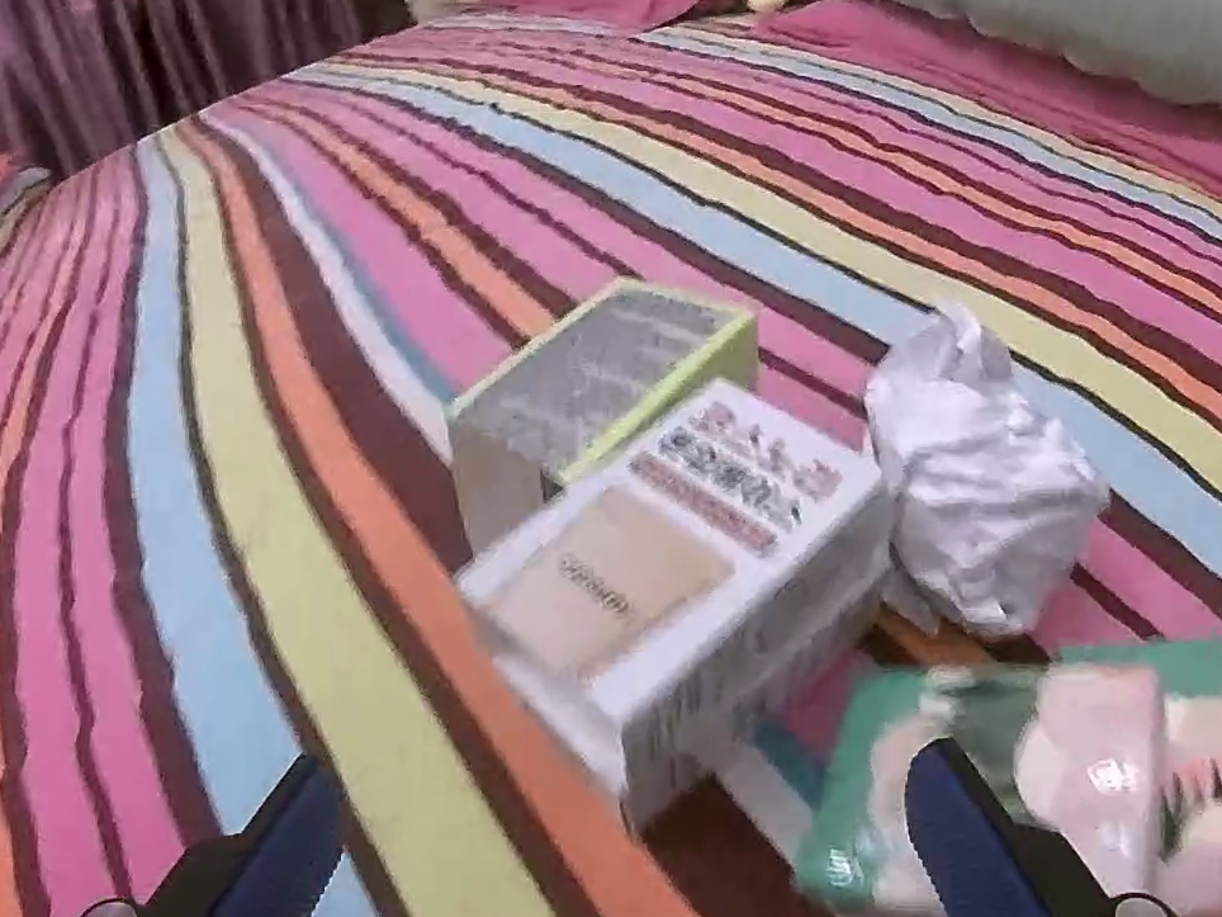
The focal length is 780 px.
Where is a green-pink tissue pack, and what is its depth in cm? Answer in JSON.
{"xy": [1056, 773], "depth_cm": 12.7}
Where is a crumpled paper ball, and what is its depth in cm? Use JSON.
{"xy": [984, 481], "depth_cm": 15.4}
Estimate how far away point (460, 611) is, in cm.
21.7
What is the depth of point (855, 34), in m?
0.58
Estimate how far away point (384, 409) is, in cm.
28.6
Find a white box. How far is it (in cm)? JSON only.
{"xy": [688, 573], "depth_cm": 13.9}
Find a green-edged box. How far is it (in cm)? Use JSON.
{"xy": [606, 370], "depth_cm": 18.8}
